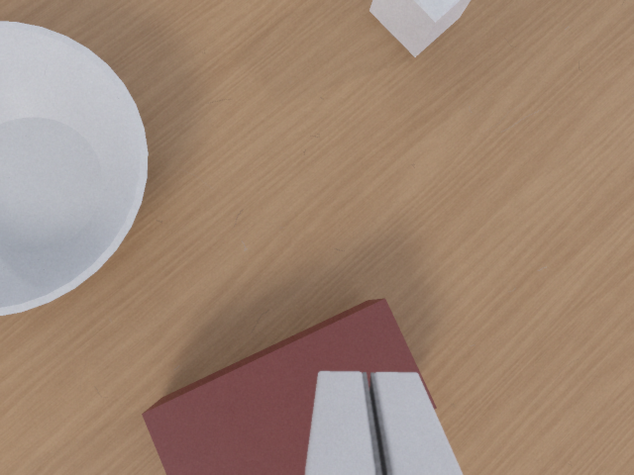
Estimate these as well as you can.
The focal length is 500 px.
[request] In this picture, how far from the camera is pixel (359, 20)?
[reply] That's 0.253 metres.
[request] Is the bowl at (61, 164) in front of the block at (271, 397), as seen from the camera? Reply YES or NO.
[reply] NO
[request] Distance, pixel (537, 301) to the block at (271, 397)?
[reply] Roughly 0.138 metres in a straight line.
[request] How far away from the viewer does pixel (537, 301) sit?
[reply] Looks like 0.241 metres.
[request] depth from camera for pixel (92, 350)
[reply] Its depth is about 0.218 metres.
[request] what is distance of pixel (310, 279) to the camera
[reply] Pixel (310, 279) sits about 0.232 metres away.
